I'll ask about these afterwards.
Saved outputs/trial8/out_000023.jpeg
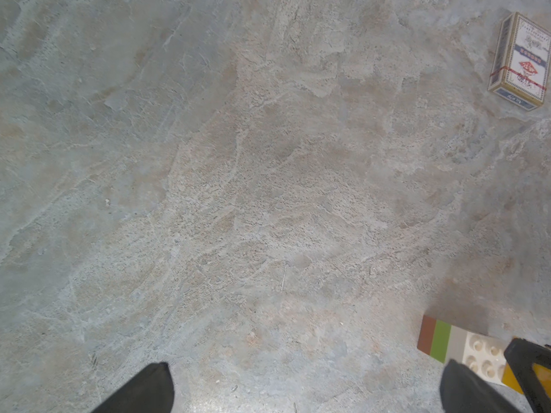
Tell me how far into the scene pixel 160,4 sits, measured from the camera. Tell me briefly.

The depth is 0.265 m.

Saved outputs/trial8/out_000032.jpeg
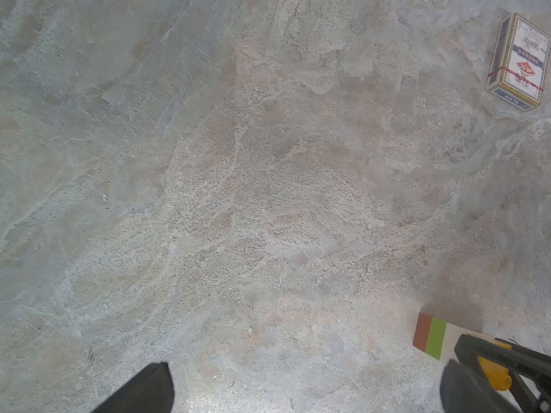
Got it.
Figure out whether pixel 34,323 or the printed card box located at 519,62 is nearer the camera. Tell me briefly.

Pixel 34,323, I think.

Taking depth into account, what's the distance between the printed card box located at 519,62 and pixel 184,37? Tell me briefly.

0.344 m

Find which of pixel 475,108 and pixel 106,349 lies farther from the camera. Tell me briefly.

Farther: pixel 475,108

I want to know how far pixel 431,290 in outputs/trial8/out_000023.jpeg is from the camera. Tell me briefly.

Approximately 0.269 m.

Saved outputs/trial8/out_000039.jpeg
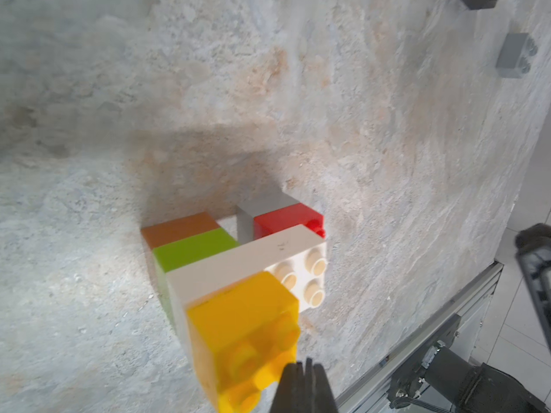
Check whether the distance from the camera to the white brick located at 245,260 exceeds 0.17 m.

no

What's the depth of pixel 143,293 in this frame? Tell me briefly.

Maybe 0.147 m.

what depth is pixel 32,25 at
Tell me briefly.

Its depth is about 0.097 m.

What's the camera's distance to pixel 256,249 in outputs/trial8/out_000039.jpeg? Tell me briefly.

It's 0.118 m away.

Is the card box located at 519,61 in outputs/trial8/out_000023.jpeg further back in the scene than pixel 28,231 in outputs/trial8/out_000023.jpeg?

yes

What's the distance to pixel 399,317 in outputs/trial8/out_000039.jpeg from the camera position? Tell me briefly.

About 0.349 m from the camera.

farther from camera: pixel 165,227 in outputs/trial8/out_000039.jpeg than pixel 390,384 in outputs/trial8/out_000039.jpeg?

no

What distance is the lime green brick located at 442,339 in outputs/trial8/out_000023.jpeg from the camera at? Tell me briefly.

0.235 m from the camera.

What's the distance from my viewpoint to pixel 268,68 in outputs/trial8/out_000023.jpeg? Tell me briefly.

Roughly 0.271 m from the viewpoint.

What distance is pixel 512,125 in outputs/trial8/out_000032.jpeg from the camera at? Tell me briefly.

About 0.303 m.

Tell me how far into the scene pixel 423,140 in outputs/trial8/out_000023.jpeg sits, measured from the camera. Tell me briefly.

The depth is 0.284 m.

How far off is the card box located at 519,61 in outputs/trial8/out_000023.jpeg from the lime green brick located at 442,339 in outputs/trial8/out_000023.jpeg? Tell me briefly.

roughly 0.287 m

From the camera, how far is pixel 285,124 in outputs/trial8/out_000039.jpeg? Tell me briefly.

Somewhere near 0.159 m.

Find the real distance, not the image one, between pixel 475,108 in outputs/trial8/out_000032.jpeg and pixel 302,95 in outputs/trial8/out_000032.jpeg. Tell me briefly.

Somewhere around 0.196 m.

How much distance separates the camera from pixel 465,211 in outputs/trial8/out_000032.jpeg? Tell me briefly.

0.286 m from the camera.

